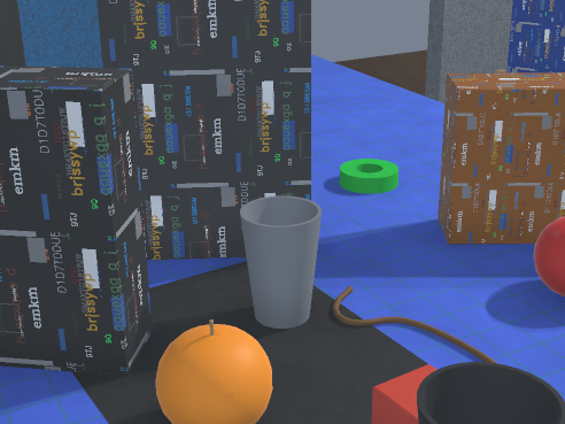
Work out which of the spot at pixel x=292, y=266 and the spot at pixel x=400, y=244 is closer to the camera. The spot at pixel x=292, y=266.
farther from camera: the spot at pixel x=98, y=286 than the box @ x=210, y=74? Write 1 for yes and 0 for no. 0
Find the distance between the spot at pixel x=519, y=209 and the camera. Roughly 0.822 m.
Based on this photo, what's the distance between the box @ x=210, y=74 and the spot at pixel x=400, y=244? Roughly 0.255 m.
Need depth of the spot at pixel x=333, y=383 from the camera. Roughly 0.618 m.
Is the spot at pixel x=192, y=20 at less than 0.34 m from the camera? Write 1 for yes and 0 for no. 0
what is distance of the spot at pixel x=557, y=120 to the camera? Roughly 0.787 m.
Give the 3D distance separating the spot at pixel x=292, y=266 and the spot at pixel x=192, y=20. Roughly 0.234 m.
